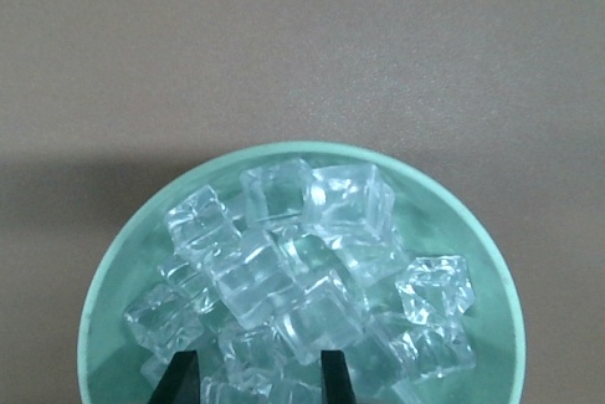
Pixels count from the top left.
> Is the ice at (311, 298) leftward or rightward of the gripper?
right
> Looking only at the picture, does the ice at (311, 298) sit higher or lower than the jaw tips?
higher
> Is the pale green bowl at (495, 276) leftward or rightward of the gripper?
right
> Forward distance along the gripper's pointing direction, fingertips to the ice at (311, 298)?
approximately 2.0 centimeters
